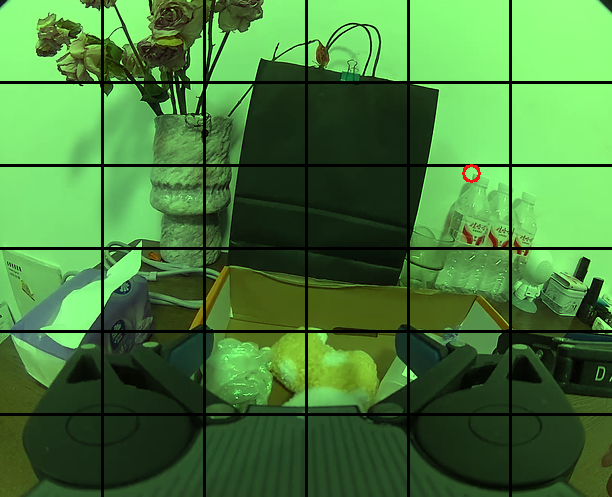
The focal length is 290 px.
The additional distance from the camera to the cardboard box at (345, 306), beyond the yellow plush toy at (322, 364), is 11 centimetres.
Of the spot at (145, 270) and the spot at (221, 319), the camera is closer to the spot at (221, 319).
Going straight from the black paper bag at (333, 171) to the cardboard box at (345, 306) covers 17 centimetres.
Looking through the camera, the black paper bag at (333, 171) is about 37 centimetres away.
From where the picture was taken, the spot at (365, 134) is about 35 centimetres away.
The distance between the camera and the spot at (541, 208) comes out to 45 centimetres.
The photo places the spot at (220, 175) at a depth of 40 centimetres.
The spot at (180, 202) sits 38 centimetres from the camera.
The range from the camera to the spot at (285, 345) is 24 centimetres.
